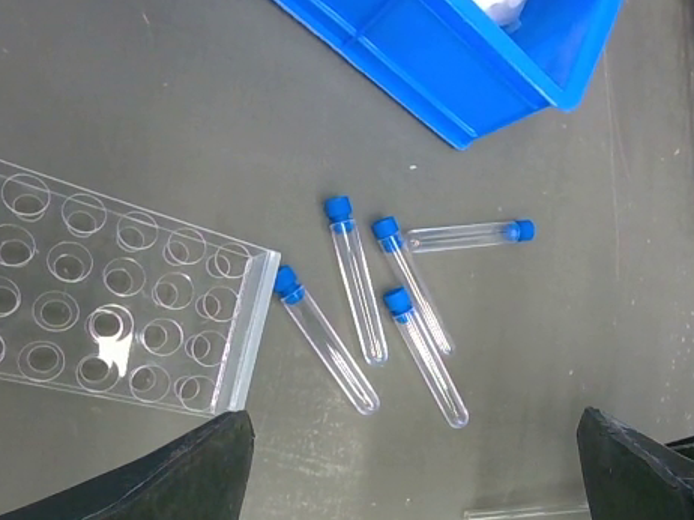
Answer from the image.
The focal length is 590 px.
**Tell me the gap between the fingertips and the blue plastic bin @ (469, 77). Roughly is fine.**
20 cm.

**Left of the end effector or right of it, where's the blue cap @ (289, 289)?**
Left.

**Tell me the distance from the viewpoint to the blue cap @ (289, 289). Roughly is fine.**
28 cm.

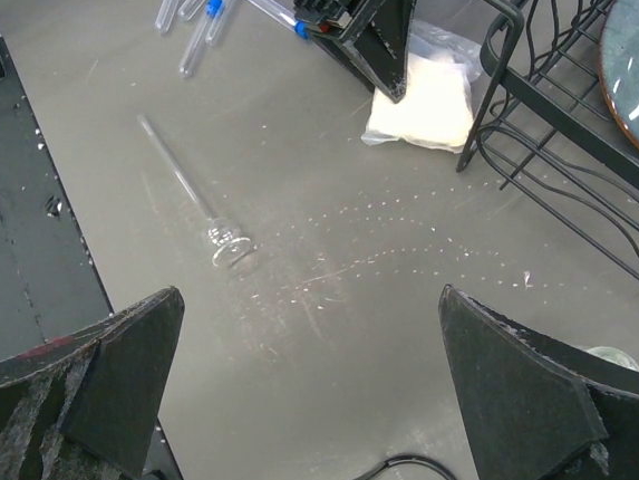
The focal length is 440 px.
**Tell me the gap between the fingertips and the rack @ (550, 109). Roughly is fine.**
16 cm.

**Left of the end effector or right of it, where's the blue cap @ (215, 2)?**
Left.

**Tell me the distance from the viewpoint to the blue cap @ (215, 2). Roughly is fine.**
42 cm.

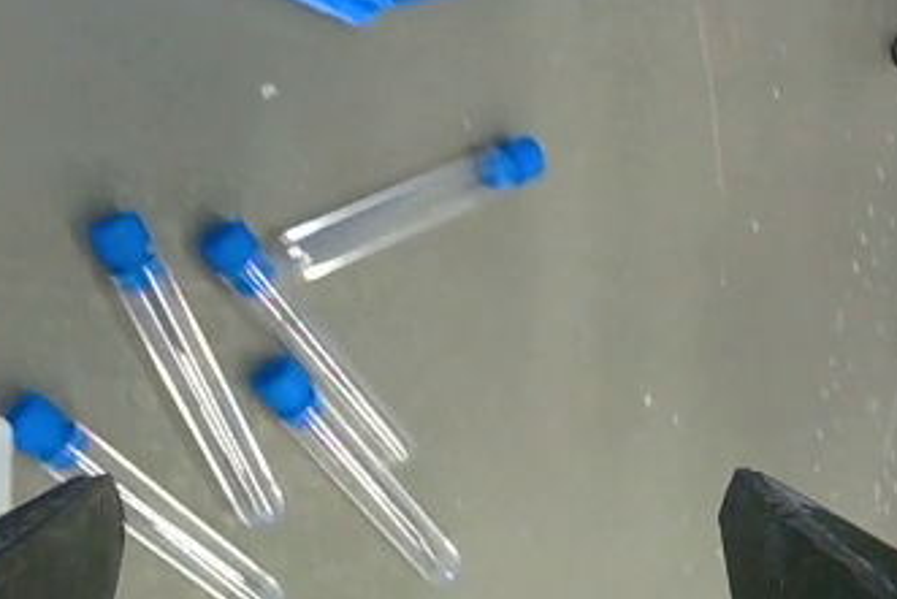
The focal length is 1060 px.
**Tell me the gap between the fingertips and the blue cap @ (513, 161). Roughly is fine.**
18 cm.

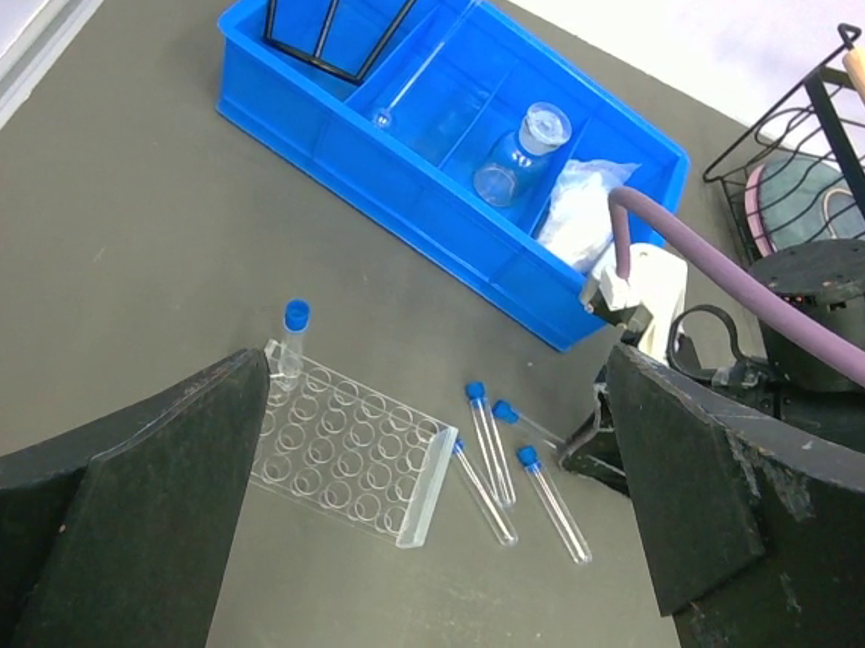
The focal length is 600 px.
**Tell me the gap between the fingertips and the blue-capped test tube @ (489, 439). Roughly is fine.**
29 cm.

